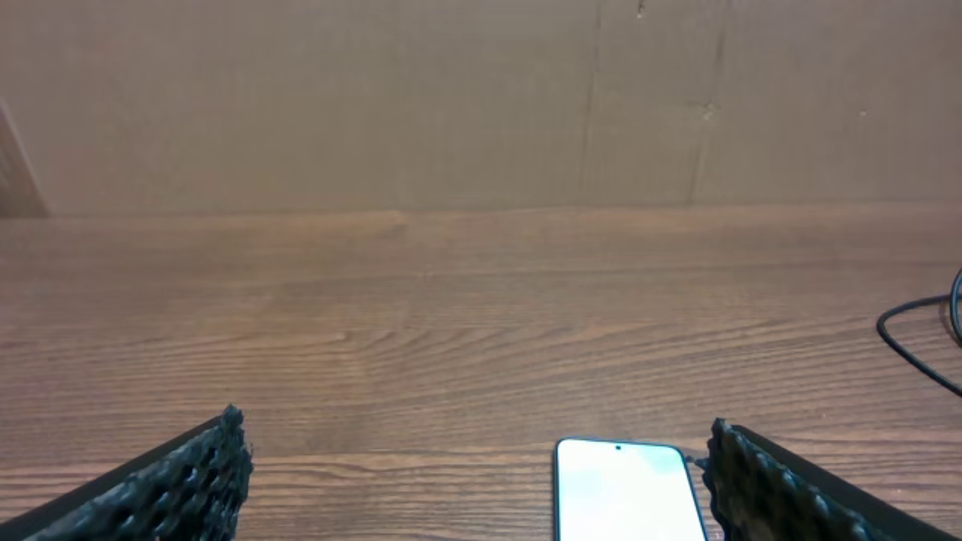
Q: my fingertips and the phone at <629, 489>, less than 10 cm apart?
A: No
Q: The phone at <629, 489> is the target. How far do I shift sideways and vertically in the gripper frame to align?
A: 8.1 cm to the right / 15.2 cm down
